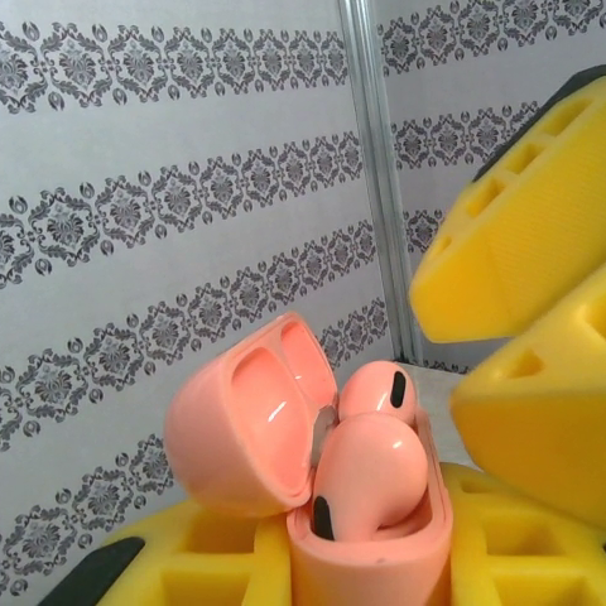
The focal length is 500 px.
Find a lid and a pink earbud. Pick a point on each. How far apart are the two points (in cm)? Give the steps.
Lid: at (241, 419), depth ≈ 5.6 cm
Pink earbud: at (370, 482), depth ≈ 6.1 cm
Gap in the image plane ≈ 1.7 cm
Depth gap = 6.1 - 5.6 = 0.5 cm
Total distance = √(gap in the image plane² + depth gap²) = √(1.7² + 0.5²) = 1.8 cm
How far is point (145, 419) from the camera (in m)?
0.531
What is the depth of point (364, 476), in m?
0.062
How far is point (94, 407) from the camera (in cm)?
48.7
